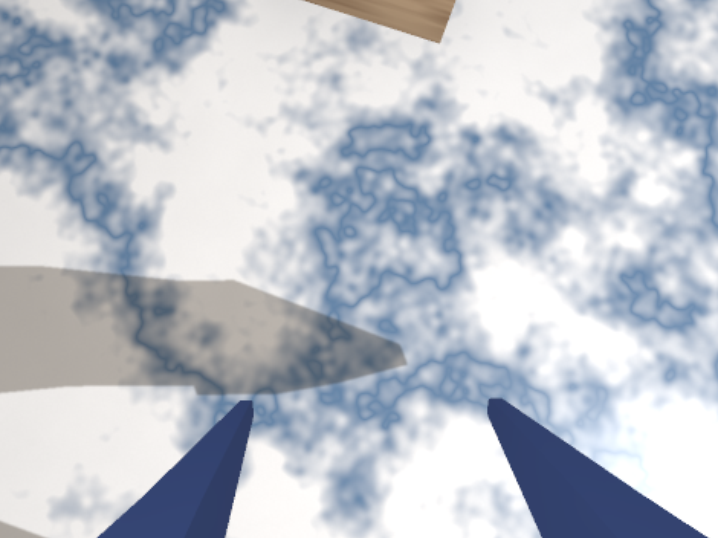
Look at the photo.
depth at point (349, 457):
13.2 cm.
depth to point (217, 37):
15.1 cm.
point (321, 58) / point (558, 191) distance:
10.7 cm.
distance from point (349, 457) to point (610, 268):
12.0 cm.
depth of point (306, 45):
15.2 cm.
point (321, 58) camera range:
15.2 cm.
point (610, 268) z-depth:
14.7 cm.
